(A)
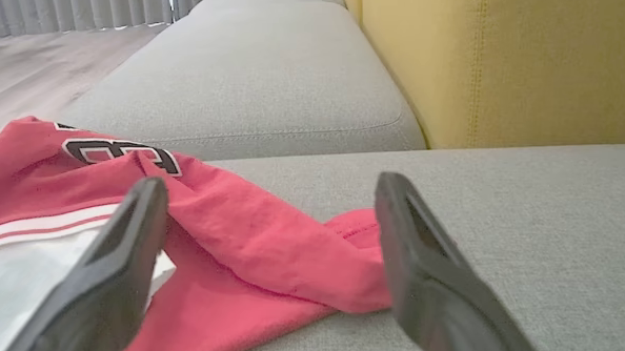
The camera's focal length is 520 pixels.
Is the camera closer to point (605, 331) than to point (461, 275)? no
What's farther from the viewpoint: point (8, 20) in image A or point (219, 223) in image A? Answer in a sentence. My answer is point (8, 20) in image A.
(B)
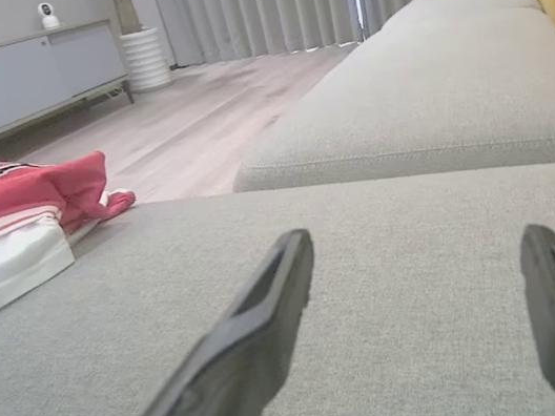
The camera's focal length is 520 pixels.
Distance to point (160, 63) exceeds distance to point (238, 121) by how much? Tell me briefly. Just about 48.4in.
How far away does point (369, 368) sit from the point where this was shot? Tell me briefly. Looks like 10.1in.
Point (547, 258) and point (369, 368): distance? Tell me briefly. Straight line: 7.2in.
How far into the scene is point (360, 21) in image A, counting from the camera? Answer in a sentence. The camera is 62.7in from point (360, 21) in image A.
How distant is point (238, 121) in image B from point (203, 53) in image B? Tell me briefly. Looks like 82.1in.
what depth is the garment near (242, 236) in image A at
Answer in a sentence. Its depth is about 11.6in.
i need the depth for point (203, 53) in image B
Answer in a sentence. It's 170.0in away.
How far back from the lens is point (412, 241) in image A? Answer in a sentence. The camera is 3.5in from point (412, 241) in image A.
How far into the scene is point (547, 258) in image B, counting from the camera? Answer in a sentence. Its depth is about 3.4in.
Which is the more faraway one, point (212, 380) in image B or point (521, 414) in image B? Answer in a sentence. That would be point (521, 414) in image B.
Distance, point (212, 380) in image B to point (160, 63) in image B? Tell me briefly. Estimated: 149.5in.
